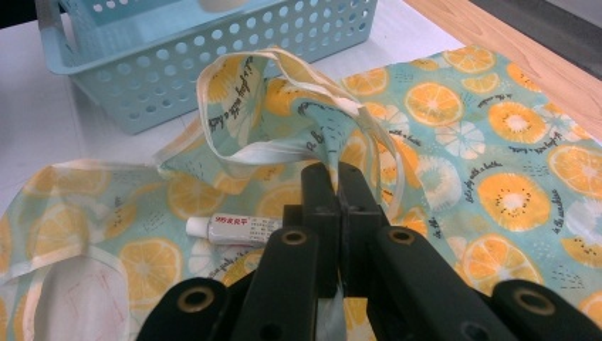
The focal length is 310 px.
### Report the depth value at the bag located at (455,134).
26.1 cm

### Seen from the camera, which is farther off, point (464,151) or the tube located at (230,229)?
Point (464,151)

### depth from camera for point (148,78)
24.3 cm

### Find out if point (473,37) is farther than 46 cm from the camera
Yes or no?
No

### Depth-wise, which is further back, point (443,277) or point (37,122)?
Point (37,122)

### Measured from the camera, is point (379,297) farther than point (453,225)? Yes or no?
No

